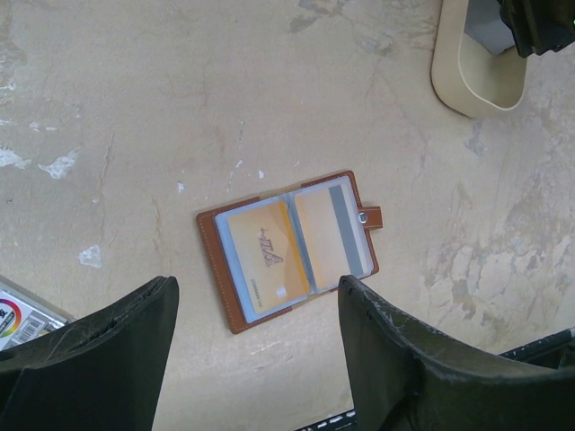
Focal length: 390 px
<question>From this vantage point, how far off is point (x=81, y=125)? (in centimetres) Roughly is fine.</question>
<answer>28 centimetres</answer>
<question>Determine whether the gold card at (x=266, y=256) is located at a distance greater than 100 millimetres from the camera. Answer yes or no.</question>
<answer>Yes</answer>
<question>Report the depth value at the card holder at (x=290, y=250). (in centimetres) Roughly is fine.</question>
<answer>34 centimetres</answer>
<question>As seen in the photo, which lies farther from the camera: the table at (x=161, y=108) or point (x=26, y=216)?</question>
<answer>The table at (x=161, y=108)</answer>
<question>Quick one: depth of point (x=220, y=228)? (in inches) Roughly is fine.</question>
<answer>12 inches</answer>
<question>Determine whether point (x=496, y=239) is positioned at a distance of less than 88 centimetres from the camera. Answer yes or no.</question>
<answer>Yes</answer>
